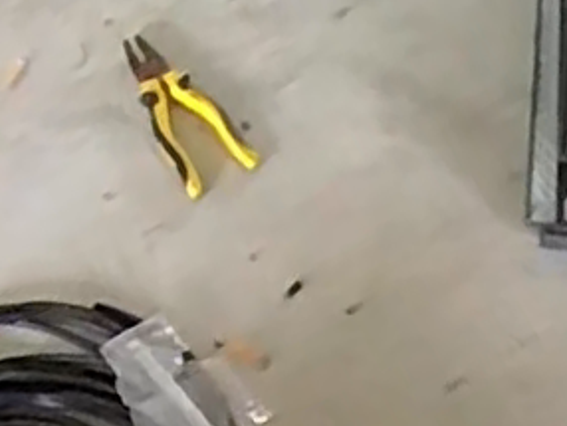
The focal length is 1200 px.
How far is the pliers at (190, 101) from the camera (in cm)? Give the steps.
Opposite edges: (123, 41), (205, 187)
Real size across the view ≈ 15.7 cm
Size in pixels = sqrt((205 - 123)^2 + (187 - 41)^2) = 167 px
Distance from the camera = focal length * real size / size in pixels = 1200 * 15.7 / 167 = 112.8 cm
